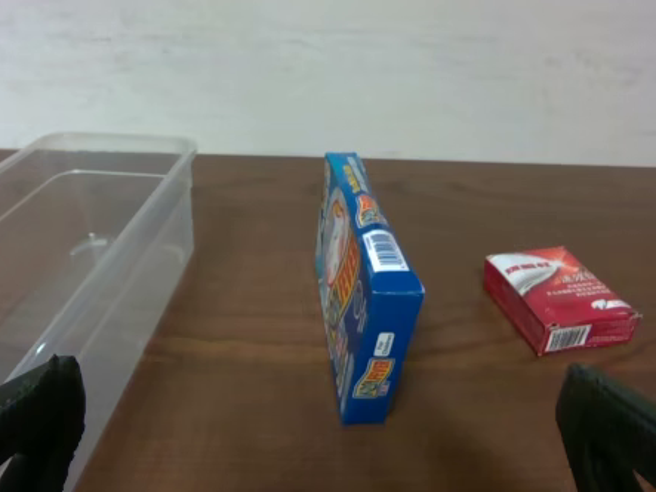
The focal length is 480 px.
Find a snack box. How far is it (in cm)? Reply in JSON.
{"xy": [369, 283], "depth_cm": 24.2}
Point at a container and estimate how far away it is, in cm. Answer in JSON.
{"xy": [25, 274], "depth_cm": 36.7}
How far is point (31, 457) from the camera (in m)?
0.08
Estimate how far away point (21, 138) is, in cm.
60.1
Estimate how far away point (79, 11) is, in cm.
52.2
